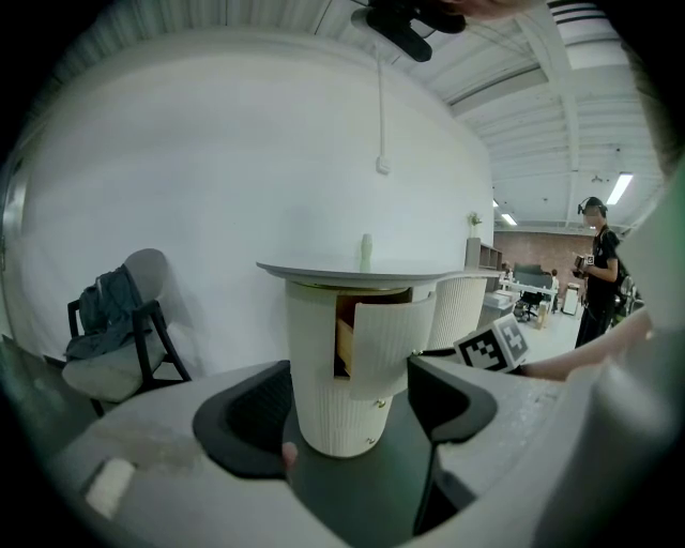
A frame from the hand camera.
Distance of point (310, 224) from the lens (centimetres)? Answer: Approximately 73.3 cm
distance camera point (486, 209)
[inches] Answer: Approximately 59.5 in
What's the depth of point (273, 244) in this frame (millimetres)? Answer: Approximately 678 mm
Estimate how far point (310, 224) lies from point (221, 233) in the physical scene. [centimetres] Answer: Approximately 40.5 cm
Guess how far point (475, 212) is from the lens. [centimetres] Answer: Approximately 138.4 cm
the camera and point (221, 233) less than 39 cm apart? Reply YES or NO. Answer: NO
